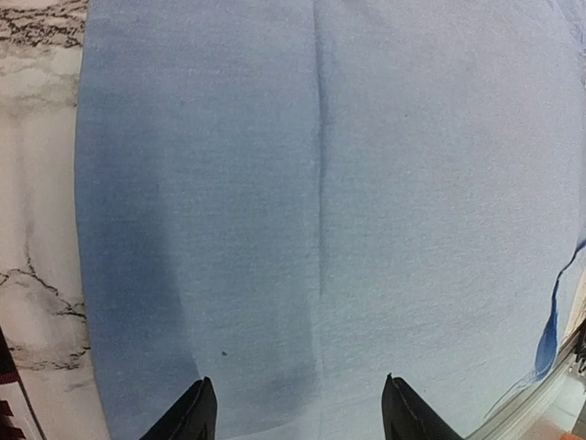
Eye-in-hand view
> Is the spot at x=530, y=264 more distant from the camera than 38 cm?
no
> Is the spot at x=497, y=397 more distant from the camera than 56 cm?
no
> Is the spot at x=562, y=83 more distant from the camera than 16 cm?
yes
> Is the spot at x=152, y=38 more distant from the camera than 13 cm?
no
